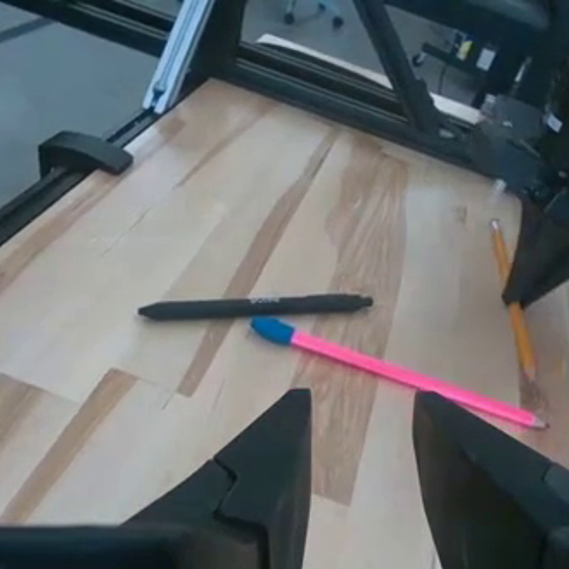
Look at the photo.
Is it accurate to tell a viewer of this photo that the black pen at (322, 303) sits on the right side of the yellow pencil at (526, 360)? no
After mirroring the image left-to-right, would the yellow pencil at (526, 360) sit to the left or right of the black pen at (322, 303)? left
